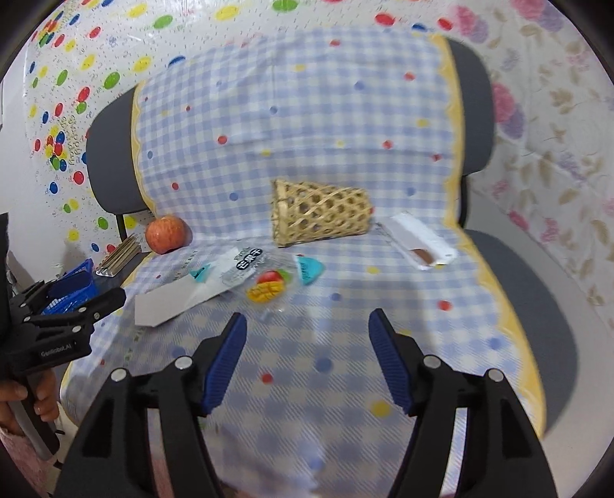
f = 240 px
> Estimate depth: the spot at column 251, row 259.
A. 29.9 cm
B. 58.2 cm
A
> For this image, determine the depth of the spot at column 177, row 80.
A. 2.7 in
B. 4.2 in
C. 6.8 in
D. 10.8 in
D
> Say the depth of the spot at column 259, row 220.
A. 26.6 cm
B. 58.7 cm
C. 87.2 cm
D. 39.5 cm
D
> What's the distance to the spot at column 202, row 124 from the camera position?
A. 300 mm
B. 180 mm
A
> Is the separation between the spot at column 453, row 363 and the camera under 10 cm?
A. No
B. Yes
A
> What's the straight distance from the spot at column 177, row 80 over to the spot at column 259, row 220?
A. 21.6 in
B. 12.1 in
B
